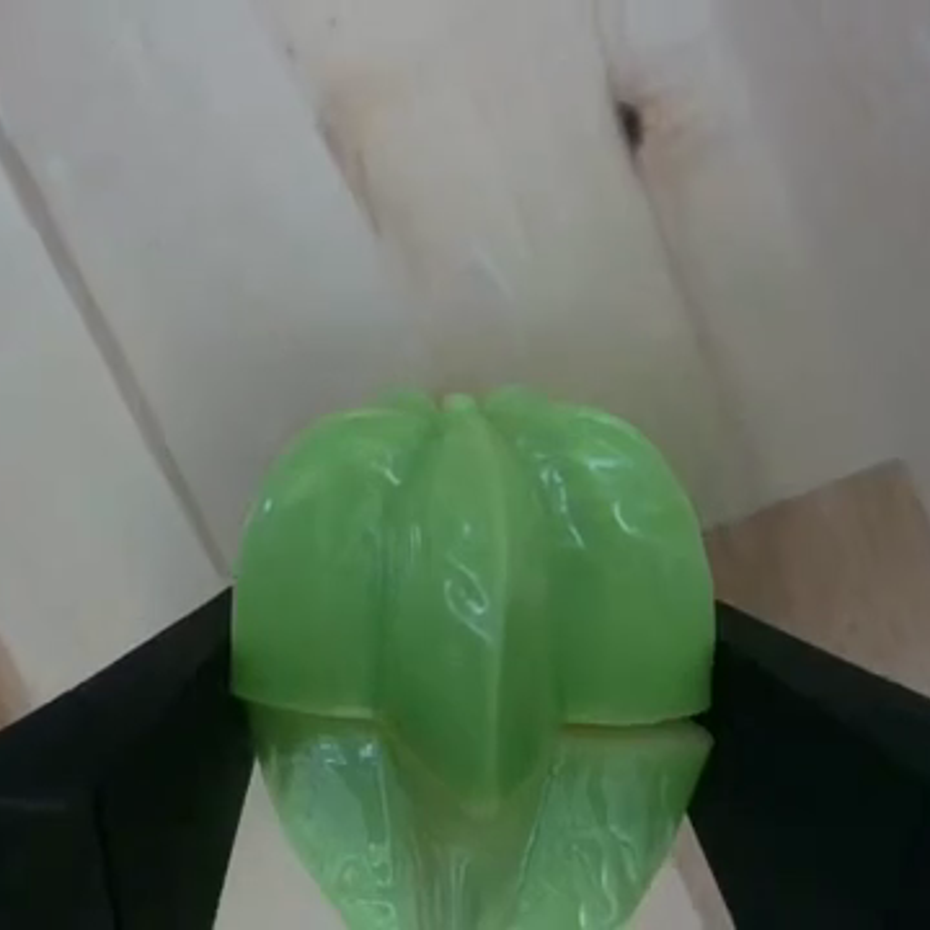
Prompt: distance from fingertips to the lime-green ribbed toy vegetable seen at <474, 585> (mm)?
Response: 29 millimeters

